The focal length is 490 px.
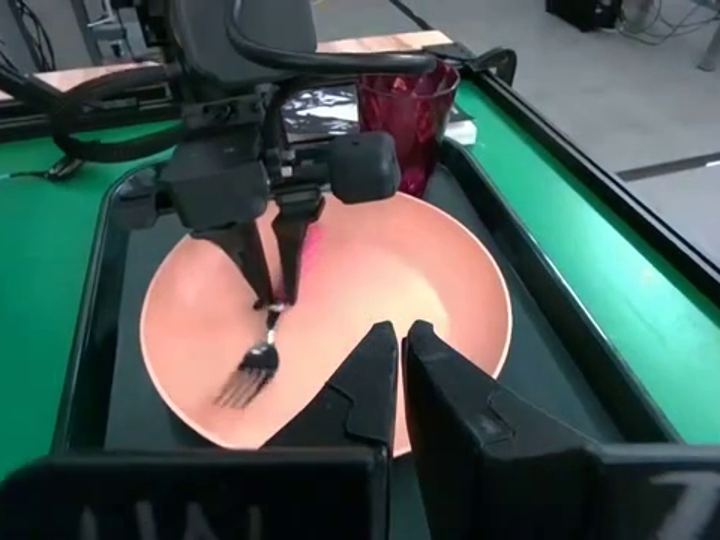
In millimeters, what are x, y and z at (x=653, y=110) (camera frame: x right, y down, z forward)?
(1366, -744, 2250)

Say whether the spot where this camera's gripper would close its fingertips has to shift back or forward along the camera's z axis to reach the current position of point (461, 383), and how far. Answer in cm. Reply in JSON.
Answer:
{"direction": "back", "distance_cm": 3.4}

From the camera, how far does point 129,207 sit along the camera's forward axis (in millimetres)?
271

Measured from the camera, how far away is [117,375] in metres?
0.318

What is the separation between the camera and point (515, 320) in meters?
0.353

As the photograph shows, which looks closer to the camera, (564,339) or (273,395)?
(273,395)

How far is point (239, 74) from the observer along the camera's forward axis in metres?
0.204

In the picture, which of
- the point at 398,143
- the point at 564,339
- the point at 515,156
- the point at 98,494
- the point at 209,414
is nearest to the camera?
the point at 98,494

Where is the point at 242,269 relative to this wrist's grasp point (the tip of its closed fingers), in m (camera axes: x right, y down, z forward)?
(-0.081, -0.018, 0.185)

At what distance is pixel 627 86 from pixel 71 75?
8.464 feet

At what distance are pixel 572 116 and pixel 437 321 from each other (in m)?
2.190

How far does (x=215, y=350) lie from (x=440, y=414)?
0.267 m

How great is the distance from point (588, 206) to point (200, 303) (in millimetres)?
348

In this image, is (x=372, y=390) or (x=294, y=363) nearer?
(x=372, y=390)

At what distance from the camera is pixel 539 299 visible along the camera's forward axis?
0.363 metres

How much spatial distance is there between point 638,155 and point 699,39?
57.55 inches

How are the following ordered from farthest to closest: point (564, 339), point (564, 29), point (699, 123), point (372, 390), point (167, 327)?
point (564, 29), point (699, 123), point (564, 339), point (167, 327), point (372, 390)

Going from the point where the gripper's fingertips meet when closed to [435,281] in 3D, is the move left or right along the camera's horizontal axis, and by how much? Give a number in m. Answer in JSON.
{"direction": "right", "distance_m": 0.045}

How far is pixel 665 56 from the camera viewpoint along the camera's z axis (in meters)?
2.681

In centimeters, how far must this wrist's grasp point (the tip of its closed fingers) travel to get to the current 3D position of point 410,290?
25.5

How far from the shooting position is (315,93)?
0.572m

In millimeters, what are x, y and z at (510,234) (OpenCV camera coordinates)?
(124, -29, 403)

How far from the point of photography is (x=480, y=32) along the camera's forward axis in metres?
2.888

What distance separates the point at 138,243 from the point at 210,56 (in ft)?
0.829

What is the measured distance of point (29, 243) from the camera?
1.333 ft

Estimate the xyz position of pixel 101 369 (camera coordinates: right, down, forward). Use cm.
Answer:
(-16.6, 6.4, 31.4)

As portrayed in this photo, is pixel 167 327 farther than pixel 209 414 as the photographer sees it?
Yes
